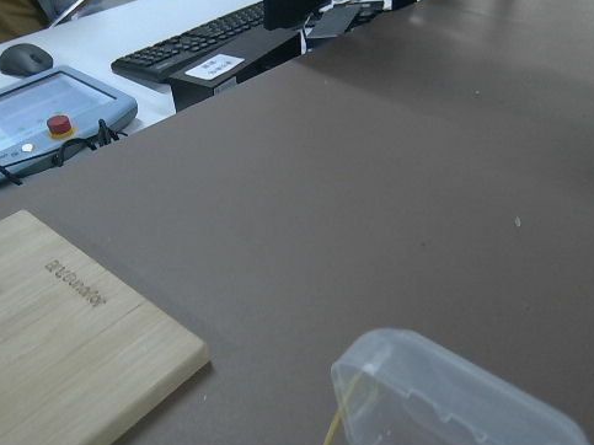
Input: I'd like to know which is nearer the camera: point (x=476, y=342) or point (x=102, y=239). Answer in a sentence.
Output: Point (x=476, y=342) is closer.
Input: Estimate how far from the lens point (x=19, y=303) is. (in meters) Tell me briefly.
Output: 0.408 m from the camera.
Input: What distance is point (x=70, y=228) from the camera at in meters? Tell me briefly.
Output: Around 0.503 m.
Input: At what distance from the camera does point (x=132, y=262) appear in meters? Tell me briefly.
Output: Roughly 0.462 m from the viewpoint.
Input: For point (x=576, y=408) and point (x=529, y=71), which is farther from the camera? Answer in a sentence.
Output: My answer is point (x=529, y=71).
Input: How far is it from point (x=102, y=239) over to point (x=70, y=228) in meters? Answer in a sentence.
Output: I'd say 0.037 m.
